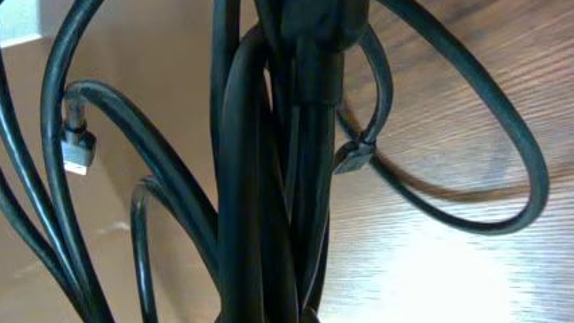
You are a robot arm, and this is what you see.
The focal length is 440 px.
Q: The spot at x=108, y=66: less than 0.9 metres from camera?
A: Yes
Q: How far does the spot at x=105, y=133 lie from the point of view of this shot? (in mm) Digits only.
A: 768
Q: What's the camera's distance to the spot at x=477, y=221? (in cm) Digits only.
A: 21.5
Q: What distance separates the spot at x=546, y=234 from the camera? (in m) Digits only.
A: 0.191
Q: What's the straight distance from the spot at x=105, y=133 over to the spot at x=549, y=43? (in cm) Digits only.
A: 73.6
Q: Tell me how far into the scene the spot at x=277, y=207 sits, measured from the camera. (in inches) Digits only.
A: 3.1
